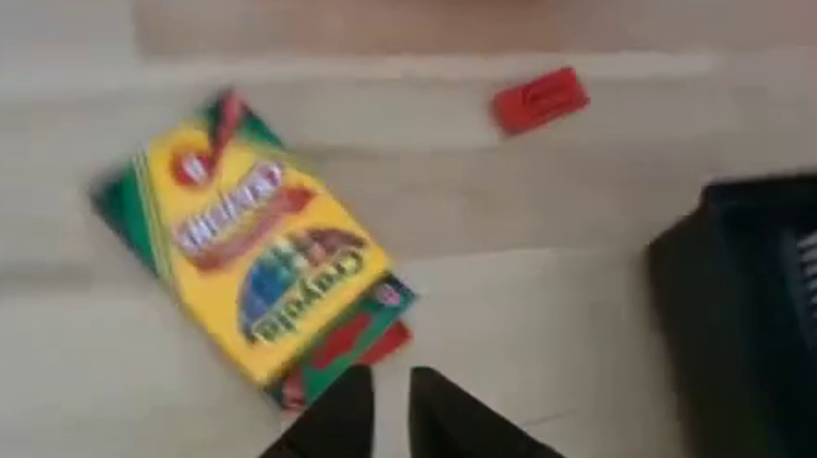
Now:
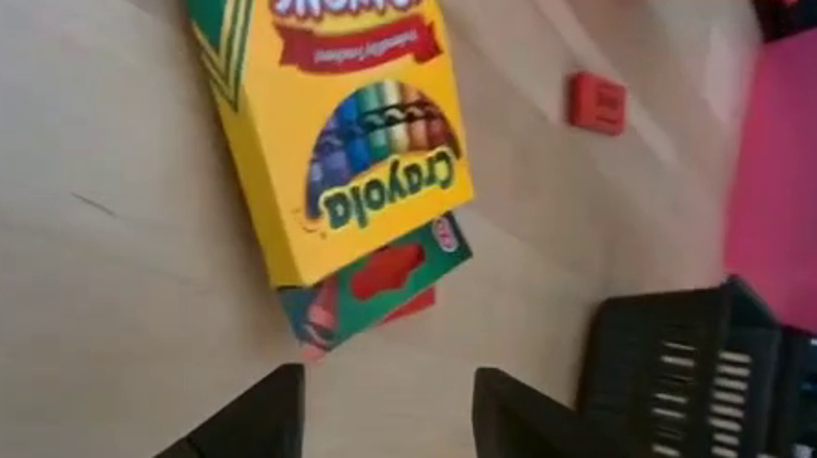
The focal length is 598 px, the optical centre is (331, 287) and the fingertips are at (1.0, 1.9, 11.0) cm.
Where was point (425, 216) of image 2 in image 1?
[348, 298]
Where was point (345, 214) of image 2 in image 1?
[274, 329]
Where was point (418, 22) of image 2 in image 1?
[286, 192]
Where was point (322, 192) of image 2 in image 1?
[252, 326]
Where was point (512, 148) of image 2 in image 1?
[451, 190]
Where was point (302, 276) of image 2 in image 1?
[256, 378]
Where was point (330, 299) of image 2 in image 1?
[295, 379]
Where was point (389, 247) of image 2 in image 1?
[337, 326]
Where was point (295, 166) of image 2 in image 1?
[228, 322]
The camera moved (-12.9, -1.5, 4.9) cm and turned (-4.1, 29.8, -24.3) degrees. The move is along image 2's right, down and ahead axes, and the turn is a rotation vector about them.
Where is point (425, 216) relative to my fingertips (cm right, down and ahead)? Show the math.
Match in image 1: (348, 298)
Lens distortion: small
With the camera's turn undone = (348, 298) rotated by (4.1, -29.8, 24.3) degrees = (24, 189)
Disparity in x = 24 - 425 = -401 px
Pixels from centre = 24 - 331 = -307 px
Depth = (focal length * move right - pixels from centre * move ahead) / disparity = (598 * (-12.9) - (-307) * 4.9) / (-401) = (-7714.2 - (-1504.3)) / (-401) = -6209.9 / (-401) = 15.5 cm
Right of the camera = (x - centre x) * depth / focal length = (425 - 331) * 15.5 / 598 = 2.4 cm
Down from the camera = (y - centre y) * depth / focal length = (216 - 287) * 15.5 / 598 = -1.8 cm
Offset = (right, down, depth) - fingertips = (2.4, -1.8, 15.5) - (1.0, 1.9, 11.0) = (1.4, -3.7, 4.5) cm
Between the fingers? no
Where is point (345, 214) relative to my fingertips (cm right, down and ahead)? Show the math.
Match in image 1: (274, 329)
Lens distortion: small
With the camera's turn undone = (274, 329) rotated by (4.1, -29.8, 24.3) degrees = (-86, 182)
Disparity in x = -86 - 345 = -431 px
Pixels from centre = -86 - 331 = -417 px
Depth = (focal length * move right - pixels from centre * move ahead) / disparity = (598 * (-12.9) - (-417) * 4.9) / (-431) = (-7714.2 - (-2043.3)) / (-431) = -5670.9 / (-431) = 13.2 cm
Right of the camera = (x - centre x) * depth / focal length = (345 - 331) * 13.2 / 598 = 0.3 cm
Down from the camera = (y - centre y) * depth / focal length = (214 - 287) * 13.2 / 598 = -1.6 cm
Offset = (right, down, depth) - fingertips = (0.3, -1.6, 13.2) - (1.0, 1.9, 11.0) = (-0.7, -3.5, 2.2) cm
Between the fingers? no
